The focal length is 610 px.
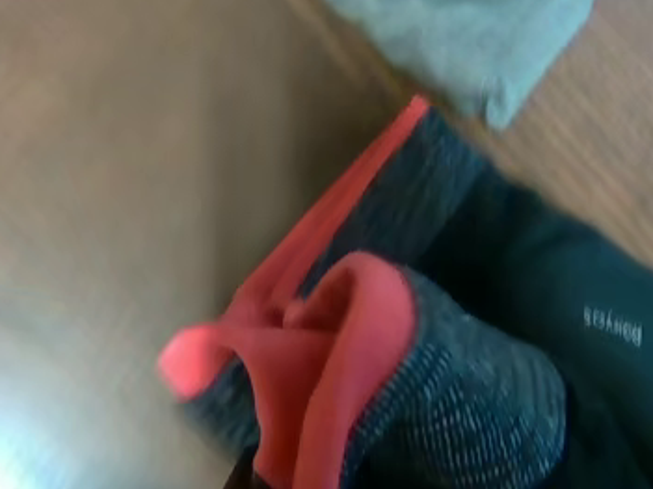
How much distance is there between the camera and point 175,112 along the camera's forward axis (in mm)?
266

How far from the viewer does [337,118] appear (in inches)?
11.43

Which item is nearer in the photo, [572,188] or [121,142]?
[121,142]

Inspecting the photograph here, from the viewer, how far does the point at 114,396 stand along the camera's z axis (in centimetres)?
23.8

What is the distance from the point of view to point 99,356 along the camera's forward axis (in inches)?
9.41

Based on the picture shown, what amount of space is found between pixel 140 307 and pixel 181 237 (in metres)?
0.034

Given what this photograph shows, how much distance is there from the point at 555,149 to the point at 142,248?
219 mm

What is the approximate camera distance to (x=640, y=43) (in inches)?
14.14

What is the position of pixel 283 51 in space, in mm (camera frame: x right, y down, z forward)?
(-20, -91, 288)

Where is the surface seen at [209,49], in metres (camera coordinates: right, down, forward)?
(-0.054, -0.089, 0.276)

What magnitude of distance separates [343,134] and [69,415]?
0.563ft

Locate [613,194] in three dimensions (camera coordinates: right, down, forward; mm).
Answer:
(156, -27, 334)

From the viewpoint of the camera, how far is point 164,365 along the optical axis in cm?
24.0

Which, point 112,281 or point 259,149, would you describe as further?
point 259,149

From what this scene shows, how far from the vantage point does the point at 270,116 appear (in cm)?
28.0

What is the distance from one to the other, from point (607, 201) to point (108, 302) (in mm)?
260

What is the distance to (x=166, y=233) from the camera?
0.839ft

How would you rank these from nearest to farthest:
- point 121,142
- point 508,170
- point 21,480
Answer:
1. point 21,480
2. point 121,142
3. point 508,170

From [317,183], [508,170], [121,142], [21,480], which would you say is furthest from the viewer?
[508,170]

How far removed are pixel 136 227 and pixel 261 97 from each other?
8.3 centimetres

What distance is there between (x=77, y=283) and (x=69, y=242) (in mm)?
17

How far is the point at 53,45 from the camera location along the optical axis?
0.837 ft

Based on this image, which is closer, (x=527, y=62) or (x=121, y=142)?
(x=121, y=142)
